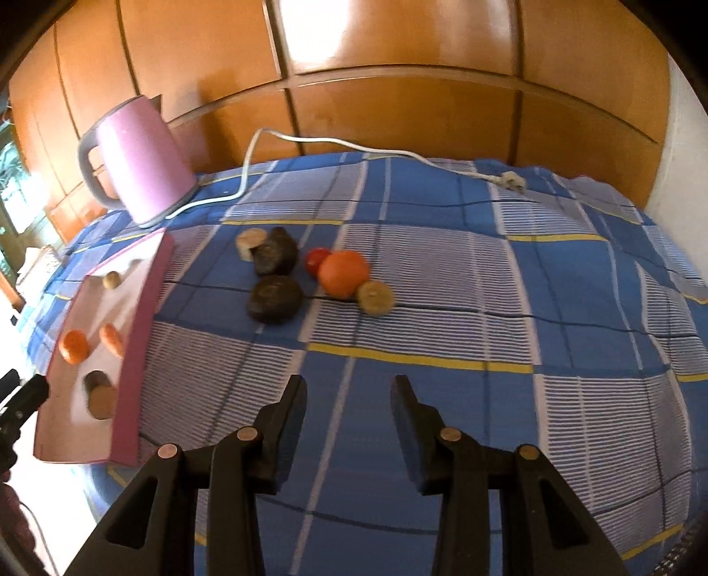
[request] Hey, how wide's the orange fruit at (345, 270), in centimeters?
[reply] 3.8
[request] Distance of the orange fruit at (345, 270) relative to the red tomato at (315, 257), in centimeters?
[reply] 4.2
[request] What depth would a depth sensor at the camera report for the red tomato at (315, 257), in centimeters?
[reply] 22.8
